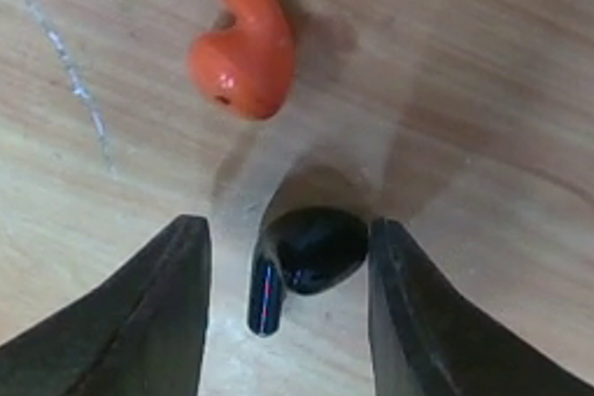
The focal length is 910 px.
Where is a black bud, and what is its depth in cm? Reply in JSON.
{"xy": [310, 252], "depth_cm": 14.8}
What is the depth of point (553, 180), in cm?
14.5
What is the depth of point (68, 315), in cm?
10.2
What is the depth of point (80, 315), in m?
0.102
